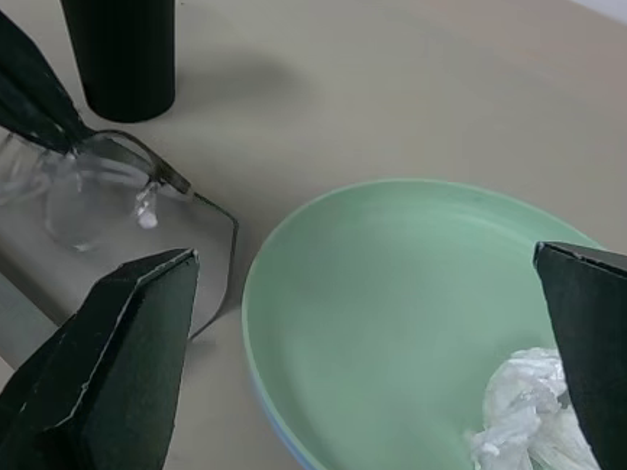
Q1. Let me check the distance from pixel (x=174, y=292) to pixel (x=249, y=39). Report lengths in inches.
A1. around 14.7 in

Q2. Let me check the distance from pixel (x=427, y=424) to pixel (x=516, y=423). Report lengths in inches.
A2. around 1.2 in

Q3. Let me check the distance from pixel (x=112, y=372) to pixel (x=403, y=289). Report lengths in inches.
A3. around 8.0 in

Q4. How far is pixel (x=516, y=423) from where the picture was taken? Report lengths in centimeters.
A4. around 20.6 cm

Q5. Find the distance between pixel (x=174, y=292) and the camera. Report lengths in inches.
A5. around 3.5 in

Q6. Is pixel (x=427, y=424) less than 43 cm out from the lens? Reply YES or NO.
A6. YES

